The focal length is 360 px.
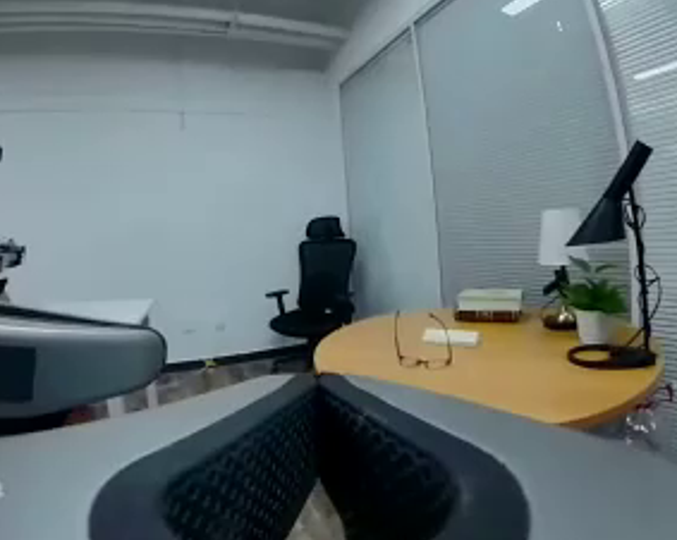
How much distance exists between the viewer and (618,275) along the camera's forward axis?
118.7cm

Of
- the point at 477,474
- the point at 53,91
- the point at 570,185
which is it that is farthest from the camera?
the point at 53,91

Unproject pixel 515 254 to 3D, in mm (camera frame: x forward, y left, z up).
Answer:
(1630, -837, 51)

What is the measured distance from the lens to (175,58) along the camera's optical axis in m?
2.555

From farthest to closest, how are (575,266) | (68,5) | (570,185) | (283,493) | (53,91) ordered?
(53,91), (68,5), (570,185), (575,266), (283,493)

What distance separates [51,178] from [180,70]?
4.590ft

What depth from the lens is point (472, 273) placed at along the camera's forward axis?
189.9cm

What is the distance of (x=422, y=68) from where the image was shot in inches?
78.75

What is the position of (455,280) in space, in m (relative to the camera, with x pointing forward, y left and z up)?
(2.021, -0.661, -0.073)

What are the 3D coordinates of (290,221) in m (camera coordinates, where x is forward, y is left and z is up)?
(3.073, 0.414, 0.416)

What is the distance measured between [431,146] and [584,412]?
1774 mm

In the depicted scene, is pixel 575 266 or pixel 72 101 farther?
pixel 72 101

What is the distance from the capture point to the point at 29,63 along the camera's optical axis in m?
2.042

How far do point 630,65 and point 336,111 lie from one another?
2554 millimetres

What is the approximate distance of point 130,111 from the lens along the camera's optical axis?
96.81 inches

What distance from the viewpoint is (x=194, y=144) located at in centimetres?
270.6

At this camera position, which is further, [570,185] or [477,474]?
[570,185]

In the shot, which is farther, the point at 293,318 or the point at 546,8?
the point at 293,318

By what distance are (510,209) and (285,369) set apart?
1.999 metres

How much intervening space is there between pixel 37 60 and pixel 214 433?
3573 mm

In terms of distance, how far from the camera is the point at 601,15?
3.282 feet

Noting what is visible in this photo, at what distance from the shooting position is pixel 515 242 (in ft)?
5.331

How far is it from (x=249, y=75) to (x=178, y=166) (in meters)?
1.058
